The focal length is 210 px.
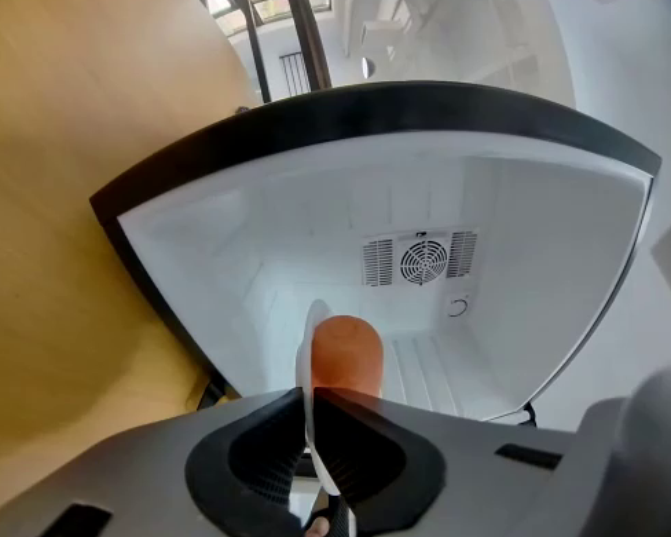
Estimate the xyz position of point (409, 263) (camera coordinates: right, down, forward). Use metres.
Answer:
(0.124, -0.009, 0.348)

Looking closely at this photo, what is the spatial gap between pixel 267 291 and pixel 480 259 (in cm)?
37.0

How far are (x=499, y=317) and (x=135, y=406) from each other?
50.7 cm

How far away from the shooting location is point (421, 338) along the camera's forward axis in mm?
415

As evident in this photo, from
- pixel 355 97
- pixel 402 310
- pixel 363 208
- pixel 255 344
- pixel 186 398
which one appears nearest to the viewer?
pixel 355 97

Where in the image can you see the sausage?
(345,354)

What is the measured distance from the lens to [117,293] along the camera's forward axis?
0.363 ft

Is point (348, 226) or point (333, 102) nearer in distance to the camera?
point (333, 102)

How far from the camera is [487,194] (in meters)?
0.29

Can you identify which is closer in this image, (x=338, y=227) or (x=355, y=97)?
(x=355, y=97)

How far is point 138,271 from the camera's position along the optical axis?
106 mm

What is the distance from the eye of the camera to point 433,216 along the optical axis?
12.09 inches

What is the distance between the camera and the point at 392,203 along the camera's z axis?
296 millimetres

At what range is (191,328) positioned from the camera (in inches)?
5.43

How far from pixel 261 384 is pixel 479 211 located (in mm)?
410

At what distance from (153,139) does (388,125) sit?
23.6cm

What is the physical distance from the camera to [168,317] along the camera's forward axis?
12.9 centimetres

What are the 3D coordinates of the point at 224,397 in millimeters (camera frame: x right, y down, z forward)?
(-128, 152, 196)

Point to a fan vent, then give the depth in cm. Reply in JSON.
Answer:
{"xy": [422, 259], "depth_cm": 34.2}
